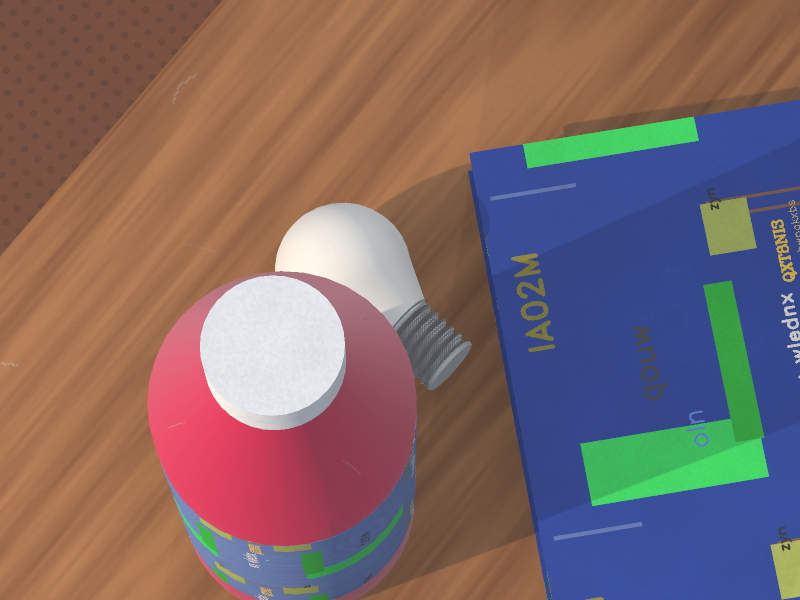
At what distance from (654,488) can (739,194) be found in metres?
0.082

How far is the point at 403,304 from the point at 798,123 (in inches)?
4.62

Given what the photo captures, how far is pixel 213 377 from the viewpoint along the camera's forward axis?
583mm

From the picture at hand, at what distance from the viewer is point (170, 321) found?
750mm

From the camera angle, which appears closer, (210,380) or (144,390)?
(210,380)

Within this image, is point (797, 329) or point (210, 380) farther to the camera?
point (797, 329)

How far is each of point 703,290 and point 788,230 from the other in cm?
2.8

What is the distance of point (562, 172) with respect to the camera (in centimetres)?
74.4

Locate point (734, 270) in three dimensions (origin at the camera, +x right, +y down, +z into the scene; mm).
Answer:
(87, -8, 736)

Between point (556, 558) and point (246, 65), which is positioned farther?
point (246, 65)

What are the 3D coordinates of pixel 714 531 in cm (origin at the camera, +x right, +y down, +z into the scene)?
(8.0, 5.9, 71.8)

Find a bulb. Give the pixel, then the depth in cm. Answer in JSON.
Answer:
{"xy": [377, 275], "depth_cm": 72.0}

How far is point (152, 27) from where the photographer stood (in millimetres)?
1450

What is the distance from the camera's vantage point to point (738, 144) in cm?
74.6

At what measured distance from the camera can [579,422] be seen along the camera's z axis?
0.725 metres

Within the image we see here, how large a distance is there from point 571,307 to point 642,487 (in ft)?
0.166

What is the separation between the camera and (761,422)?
0.725 meters

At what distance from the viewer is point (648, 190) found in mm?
742
